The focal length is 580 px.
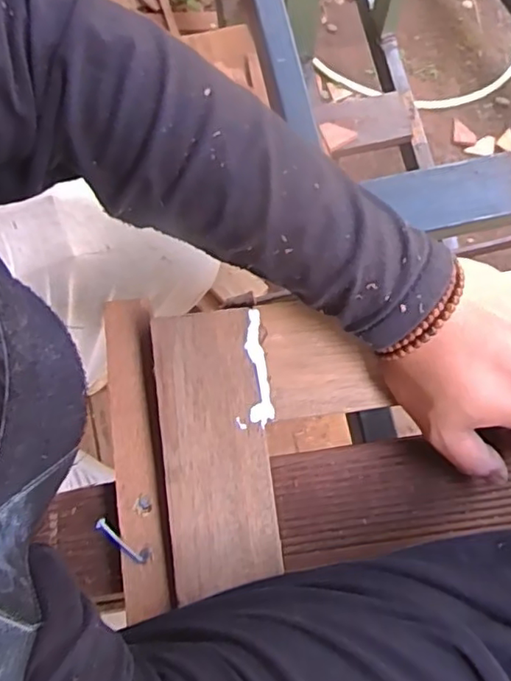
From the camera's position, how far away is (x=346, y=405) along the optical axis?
1.117 feet

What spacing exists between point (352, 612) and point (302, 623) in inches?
0.93

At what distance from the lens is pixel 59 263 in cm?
49.2

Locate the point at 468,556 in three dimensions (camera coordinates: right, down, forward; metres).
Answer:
(0.105, 0.107, 0.291)

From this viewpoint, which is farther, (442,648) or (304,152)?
(304,152)

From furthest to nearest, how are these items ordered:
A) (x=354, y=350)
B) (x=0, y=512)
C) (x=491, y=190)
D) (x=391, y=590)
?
(x=491, y=190) → (x=354, y=350) → (x=391, y=590) → (x=0, y=512)

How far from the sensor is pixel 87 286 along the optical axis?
1.684 ft

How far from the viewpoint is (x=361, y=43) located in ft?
5.932

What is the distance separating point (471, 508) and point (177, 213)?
252mm

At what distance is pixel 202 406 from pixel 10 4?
0.219 metres

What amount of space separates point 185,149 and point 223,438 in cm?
16.2

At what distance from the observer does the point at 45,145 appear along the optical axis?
27.5 centimetres

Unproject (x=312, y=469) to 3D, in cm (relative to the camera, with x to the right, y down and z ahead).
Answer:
(3.6, 8.2, 37.2)

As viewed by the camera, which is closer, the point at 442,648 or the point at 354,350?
the point at 442,648

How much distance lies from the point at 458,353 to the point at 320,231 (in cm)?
9.4

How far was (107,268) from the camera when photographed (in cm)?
51.1

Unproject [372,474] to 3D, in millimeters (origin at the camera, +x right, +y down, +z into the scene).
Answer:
(74, 85, 371)

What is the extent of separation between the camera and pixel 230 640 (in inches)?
10.59

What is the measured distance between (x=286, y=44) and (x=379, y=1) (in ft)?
1.920

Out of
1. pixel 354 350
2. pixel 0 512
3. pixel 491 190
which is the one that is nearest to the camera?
pixel 0 512

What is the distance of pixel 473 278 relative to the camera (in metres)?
0.321

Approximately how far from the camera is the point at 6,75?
0.239m
